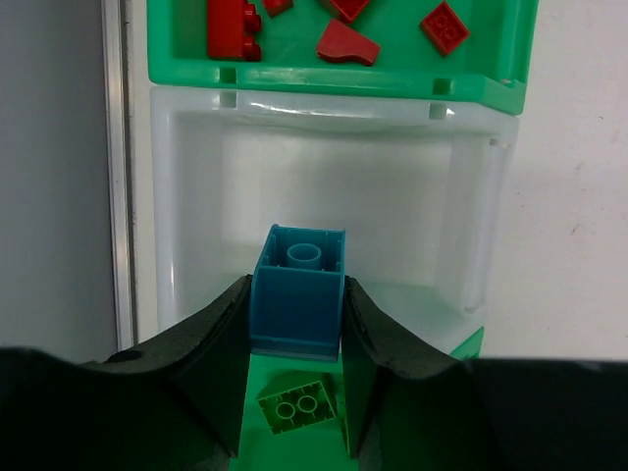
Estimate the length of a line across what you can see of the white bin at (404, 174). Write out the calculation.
Actual size ≈ 17.5 cm
Edges: (155, 204), (494, 230)
Size in pixels = √((494 − 155)² + (230 − 204)²) = 340 px
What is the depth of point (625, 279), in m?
0.25
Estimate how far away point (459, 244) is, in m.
0.22
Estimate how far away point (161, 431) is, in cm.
6.0
